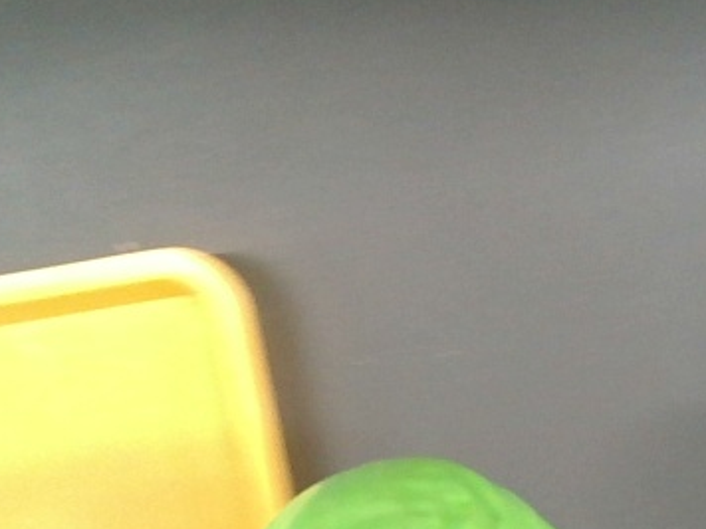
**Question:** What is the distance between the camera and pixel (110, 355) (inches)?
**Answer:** about 15.9 in

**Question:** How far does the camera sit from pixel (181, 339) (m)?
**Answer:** about 0.399 m

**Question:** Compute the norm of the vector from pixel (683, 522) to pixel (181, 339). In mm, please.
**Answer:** about 273 mm

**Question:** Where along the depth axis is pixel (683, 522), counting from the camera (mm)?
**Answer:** about 366 mm

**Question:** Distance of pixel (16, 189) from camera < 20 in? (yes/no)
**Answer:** yes

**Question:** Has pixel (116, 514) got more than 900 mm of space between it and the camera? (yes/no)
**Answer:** no

